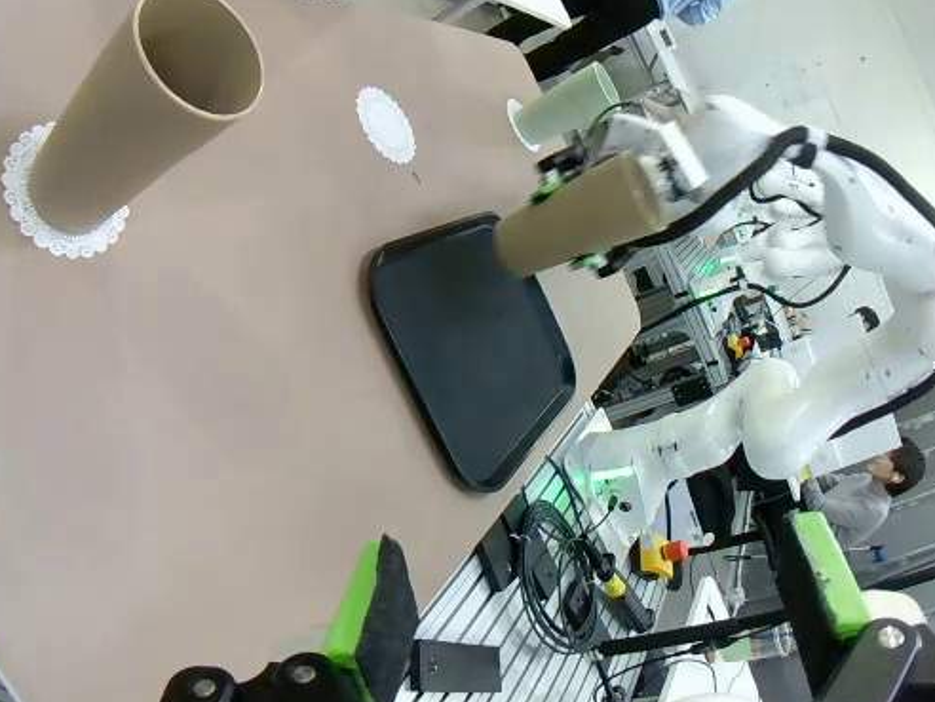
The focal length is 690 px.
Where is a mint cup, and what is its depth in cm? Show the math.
Location: (572, 107)
Edges: (554, 86), (574, 130)
Size in pixels = sqrt((574 - 554)^2 + (130 - 86)^2) = 48 px
Physical size: about 7.6 cm
Depth = focal length * physical size / size in pixels = 690 * 7.6 / 48 = 109.2 cm
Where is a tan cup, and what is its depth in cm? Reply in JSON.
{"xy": [192, 52], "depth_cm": 33.6}
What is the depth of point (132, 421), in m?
0.363
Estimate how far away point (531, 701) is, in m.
0.836
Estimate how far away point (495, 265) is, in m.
0.843
